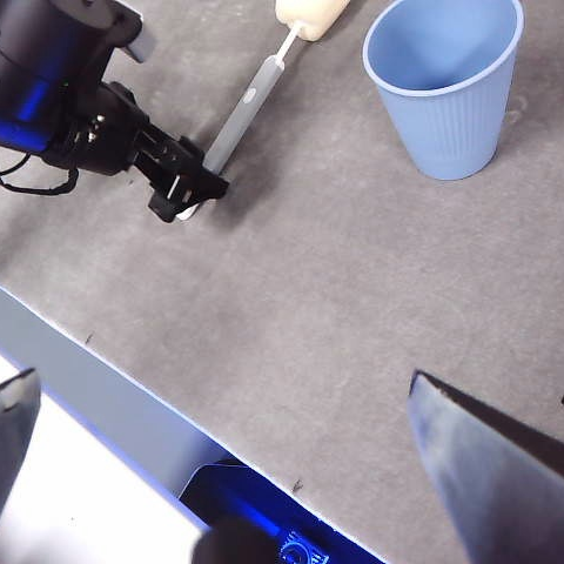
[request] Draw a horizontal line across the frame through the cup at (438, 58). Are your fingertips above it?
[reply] No.
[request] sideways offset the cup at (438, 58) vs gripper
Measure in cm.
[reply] 13.6 cm to the right.
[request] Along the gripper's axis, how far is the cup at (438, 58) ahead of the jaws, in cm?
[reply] 25.6 cm.
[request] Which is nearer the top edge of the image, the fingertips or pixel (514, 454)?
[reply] The fingertips.
